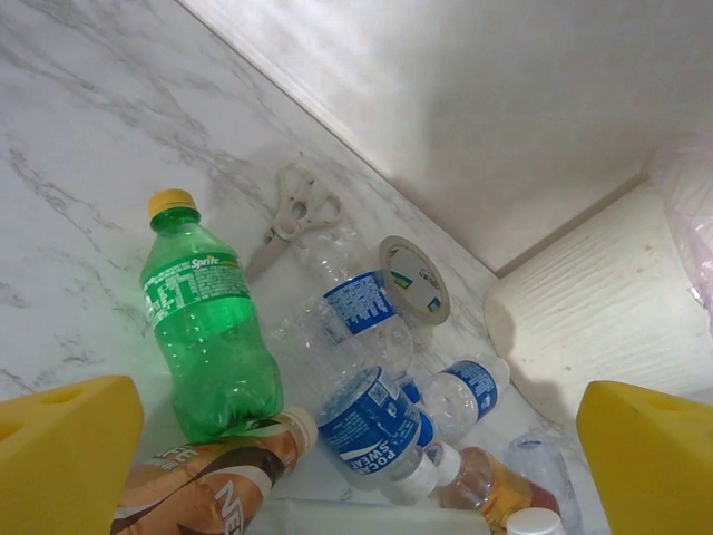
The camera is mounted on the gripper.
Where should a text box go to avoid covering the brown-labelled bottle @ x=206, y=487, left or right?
right
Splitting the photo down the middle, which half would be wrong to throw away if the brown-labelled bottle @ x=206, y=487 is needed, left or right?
left
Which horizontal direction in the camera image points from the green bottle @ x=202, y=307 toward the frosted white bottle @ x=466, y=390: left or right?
right
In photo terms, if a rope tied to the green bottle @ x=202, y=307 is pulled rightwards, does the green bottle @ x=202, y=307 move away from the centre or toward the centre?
toward the centre
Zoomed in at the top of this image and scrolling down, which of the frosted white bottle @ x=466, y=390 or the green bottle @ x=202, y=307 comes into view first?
the green bottle
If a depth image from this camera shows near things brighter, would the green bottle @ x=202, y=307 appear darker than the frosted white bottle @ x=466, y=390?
no
